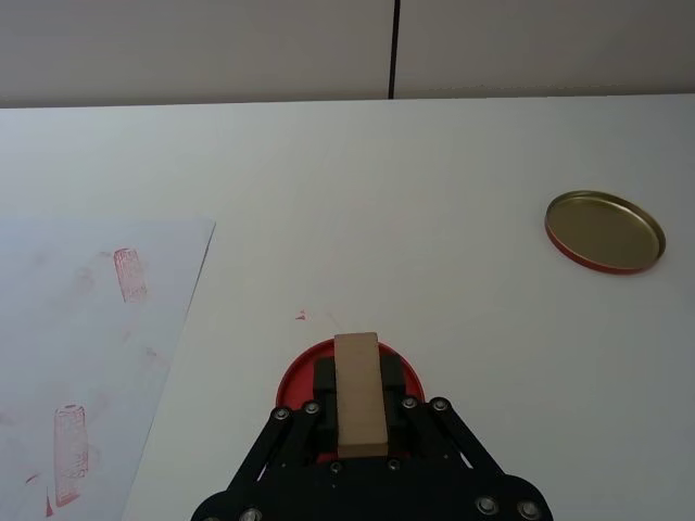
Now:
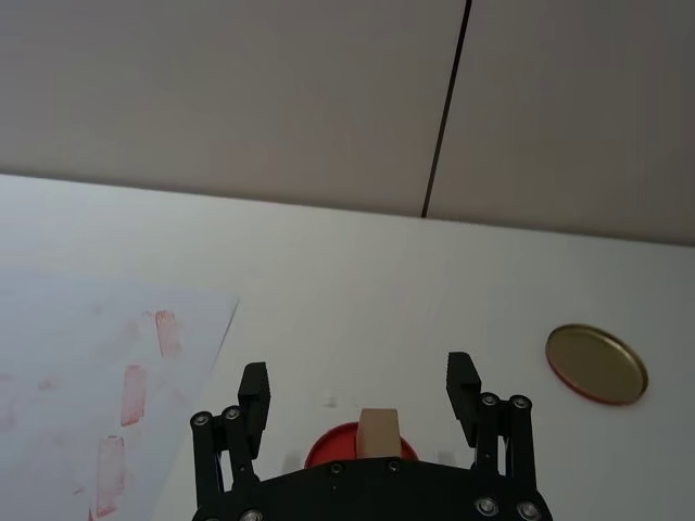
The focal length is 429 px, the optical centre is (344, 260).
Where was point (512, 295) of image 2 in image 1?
[500, 170]
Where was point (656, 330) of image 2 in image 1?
[668, 187]
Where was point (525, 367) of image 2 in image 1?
[522, 246]
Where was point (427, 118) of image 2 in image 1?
out of view
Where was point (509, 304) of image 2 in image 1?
[499, 180]
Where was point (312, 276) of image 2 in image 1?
[265, 177]
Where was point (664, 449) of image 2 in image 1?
[687, 314]
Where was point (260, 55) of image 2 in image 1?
out of view
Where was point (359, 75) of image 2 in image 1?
out of view
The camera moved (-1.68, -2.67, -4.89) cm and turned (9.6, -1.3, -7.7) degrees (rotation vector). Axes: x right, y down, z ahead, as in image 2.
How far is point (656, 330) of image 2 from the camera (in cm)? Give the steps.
Same point in image 1: (668, 187)
Lens distortion: small
With the camera's turn undone = (668, 187) rotated by (-9.6, 1.3, 7.7) degrees = (684, 304)
Parallax in x = 684 - 656 = 28 px
Pixels from centre = 684 - 344 = 340 px
Depth = (focal length * move right - pixels from centre * move ahead) / parallax = (429 * (-1.68) - 340 * (-4.89)) / 28 = (-720.72 - (-1662.6)) / 28 = 941.88 / 28 = 33.6 cm
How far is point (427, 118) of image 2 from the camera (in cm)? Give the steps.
Same point in image 1: out of view, so can't triangulate
Estimated depth ≈ 37.6 cm
